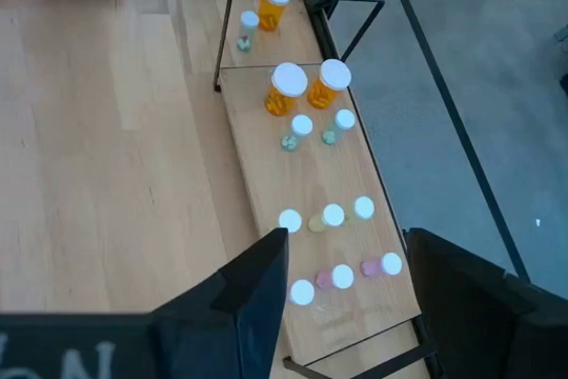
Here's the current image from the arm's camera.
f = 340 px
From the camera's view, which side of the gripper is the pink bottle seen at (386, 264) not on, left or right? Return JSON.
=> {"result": "left"}
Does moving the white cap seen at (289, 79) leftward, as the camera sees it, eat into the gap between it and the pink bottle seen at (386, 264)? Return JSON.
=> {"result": "no"}
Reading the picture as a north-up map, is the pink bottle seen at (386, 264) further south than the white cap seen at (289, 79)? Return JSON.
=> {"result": "yes"}
